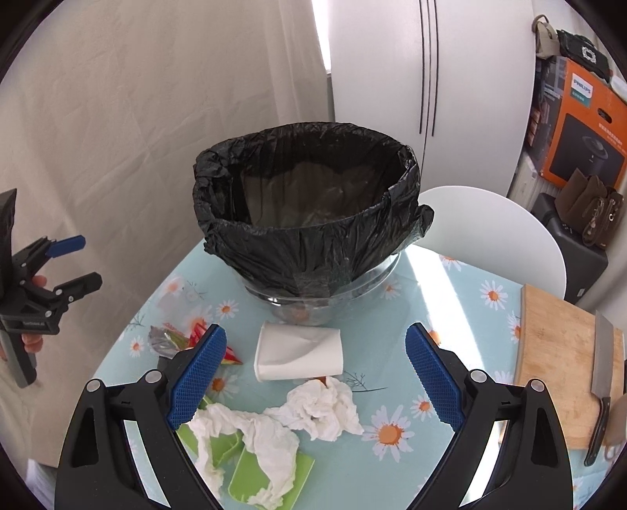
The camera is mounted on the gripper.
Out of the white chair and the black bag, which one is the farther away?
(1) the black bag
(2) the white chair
2
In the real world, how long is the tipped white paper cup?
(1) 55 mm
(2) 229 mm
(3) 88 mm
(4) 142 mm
3
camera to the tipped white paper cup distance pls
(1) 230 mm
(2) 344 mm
1
